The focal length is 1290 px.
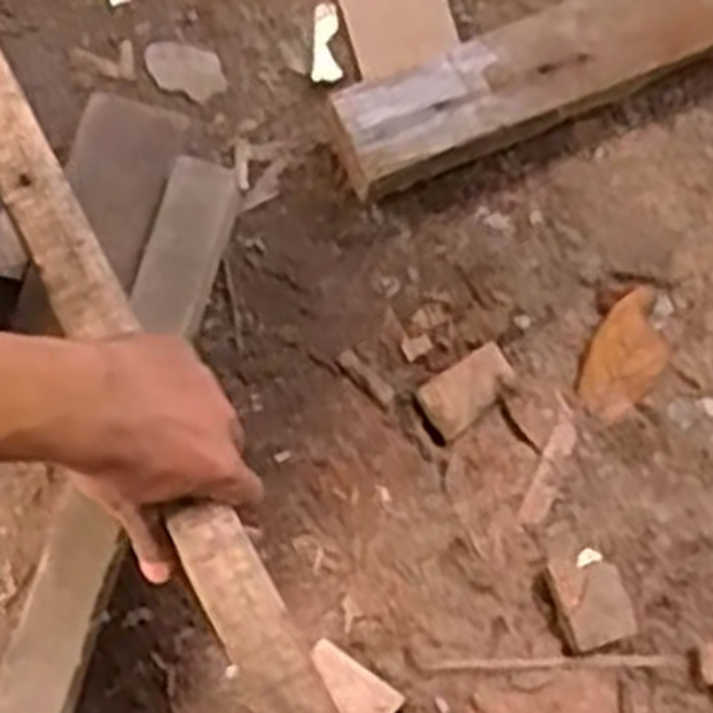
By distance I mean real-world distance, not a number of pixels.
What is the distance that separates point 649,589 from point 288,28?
0.412 meters

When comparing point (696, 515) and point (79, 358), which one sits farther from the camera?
point (696, 515)

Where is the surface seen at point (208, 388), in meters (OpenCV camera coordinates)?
(-0.070, 0.015, 0.607)

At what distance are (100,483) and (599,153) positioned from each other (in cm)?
40.8

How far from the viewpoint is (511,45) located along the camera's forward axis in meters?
0.790

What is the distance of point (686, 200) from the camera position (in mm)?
823

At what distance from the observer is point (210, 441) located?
1.933 ft

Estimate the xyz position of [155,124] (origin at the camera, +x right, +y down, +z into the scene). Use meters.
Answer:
(-0.119, -0.136, 0.759)

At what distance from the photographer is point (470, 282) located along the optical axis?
2.653 ft

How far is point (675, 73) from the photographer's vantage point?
2.727ft

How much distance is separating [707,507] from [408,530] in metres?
0.185

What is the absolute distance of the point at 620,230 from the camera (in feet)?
2.665

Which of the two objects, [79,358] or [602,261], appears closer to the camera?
[79,358]

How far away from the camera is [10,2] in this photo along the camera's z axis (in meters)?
0.814

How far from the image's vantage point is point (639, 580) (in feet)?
2.579

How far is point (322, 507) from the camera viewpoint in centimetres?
76.4

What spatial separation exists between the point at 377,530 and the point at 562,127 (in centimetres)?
27.5

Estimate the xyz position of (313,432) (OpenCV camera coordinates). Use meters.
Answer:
(-0.026, 0.046, 0.773)

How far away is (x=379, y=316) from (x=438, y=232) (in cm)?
6.5

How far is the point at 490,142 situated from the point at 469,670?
31.0 centimetres
